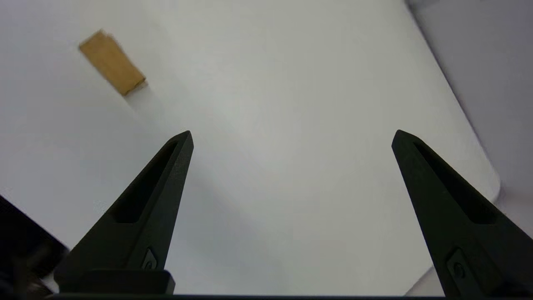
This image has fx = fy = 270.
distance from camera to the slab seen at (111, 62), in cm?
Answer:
28.4 cm.
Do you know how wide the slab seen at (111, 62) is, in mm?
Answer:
35 mm.
